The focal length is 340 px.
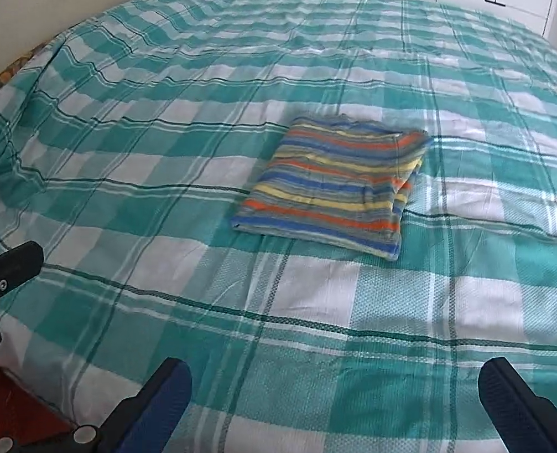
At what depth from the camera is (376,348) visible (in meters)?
0.27

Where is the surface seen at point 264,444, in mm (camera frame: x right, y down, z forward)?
(-17, 163, 221)

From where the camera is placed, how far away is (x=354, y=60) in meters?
0.72

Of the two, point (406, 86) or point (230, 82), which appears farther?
point (230, 82)

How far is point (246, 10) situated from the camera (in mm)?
1239

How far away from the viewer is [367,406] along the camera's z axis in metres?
0.23

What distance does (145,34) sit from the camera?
3.080 ft

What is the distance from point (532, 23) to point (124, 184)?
2507mm

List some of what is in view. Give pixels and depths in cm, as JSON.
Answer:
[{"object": "bedspread", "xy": [494, 303], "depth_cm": 28.1}]

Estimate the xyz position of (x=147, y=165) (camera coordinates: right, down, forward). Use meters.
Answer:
(-0.216, -0.103, 0.528)

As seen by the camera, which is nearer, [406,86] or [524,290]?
[524,290]

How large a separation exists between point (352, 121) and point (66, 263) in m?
0.48

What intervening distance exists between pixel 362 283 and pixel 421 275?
0.204 ft

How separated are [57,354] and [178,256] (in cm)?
18.4

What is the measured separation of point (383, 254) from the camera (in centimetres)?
33.7

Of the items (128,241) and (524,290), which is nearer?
(524,290)

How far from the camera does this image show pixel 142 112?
2.154 ft

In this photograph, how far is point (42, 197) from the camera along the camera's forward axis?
20.75 inches
